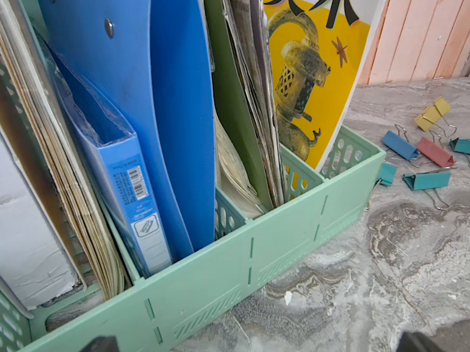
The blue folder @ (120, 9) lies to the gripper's left.
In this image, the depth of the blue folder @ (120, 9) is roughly 13 centimetres.
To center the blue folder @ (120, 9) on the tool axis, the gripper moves 6 centimetres to the left and 9 centimetres up.
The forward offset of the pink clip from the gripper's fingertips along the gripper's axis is 34 centimetres.
